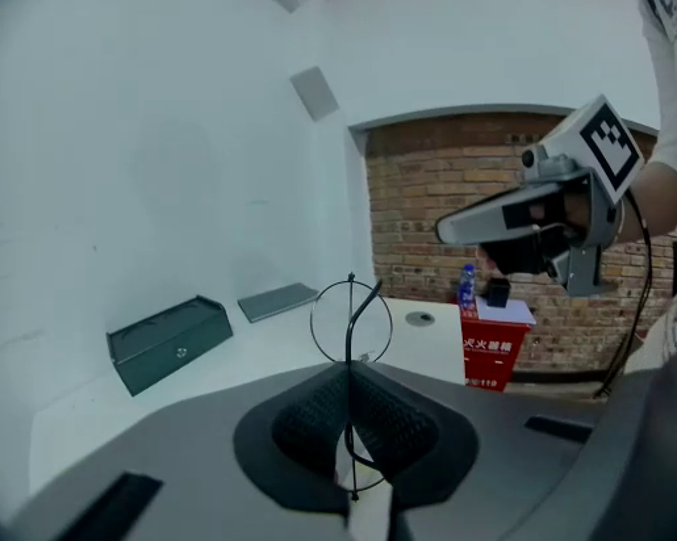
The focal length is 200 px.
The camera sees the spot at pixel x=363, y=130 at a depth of 983mm.
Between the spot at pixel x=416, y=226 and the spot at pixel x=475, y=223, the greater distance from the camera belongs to the spot at pixel x=416, y=226.
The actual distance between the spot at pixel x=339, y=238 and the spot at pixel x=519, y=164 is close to 1008mm.
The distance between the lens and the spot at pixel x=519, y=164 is 697mm.
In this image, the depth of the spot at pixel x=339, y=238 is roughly 1015mm.
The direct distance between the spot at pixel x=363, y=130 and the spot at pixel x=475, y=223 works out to 1130mm.
